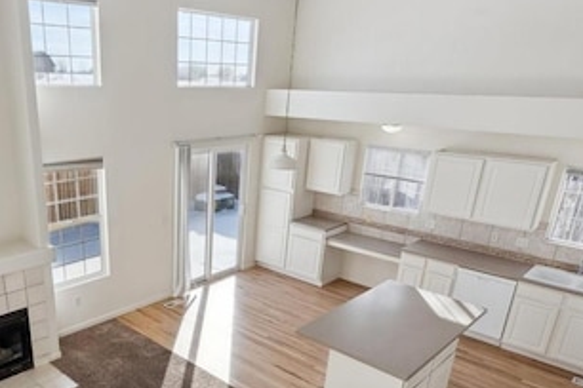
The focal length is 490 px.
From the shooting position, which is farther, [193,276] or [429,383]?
[193,276]

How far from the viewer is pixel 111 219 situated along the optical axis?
5.16 m

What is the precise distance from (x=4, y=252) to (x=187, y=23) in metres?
3.35

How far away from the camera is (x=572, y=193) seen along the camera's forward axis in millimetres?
5848

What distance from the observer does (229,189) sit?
702 centimetres

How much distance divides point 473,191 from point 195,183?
3.13m

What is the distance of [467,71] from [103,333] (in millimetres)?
4803

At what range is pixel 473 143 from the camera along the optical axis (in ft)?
20.4

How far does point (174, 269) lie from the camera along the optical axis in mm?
6017

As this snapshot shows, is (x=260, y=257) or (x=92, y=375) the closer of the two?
(x=92, y=375)

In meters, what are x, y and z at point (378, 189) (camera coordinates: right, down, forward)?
(1.03, -0.01, 6.94)

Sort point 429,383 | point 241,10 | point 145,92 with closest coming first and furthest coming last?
point 429,383
point 145,92
point 241,10

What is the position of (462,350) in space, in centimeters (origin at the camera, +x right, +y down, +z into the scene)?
(173, 171, 559)

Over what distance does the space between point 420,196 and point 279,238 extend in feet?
6.23

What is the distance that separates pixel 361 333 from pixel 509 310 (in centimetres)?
250

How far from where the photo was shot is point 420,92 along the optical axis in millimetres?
6306

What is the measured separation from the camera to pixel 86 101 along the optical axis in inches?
186

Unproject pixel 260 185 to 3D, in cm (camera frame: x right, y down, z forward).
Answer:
(-52, -9, 726)

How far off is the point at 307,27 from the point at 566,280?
423 cm

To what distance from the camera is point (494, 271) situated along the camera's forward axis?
5.77m

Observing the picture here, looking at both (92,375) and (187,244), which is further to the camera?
(187,244)

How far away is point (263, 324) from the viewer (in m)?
5.64

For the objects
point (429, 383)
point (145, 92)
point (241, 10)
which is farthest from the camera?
point (241, 10)
